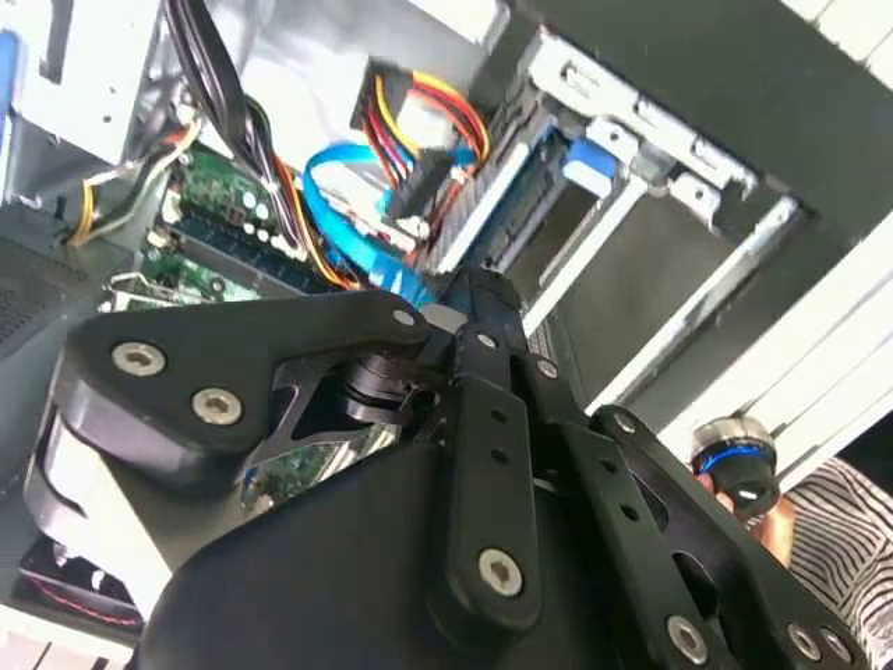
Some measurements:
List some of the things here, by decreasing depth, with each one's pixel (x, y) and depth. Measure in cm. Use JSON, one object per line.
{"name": "green circuit board", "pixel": [173, 271], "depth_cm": 36.3}
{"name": "green circuit board", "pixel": [209, 182], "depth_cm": 33.2}
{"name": "black cable bundle", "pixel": [211, 74], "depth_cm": 20.2}
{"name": "multicolored power cable", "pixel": [395, 151], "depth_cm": 17.8}
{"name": "blue ribbon cable", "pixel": [384, 270], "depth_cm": 16.9}

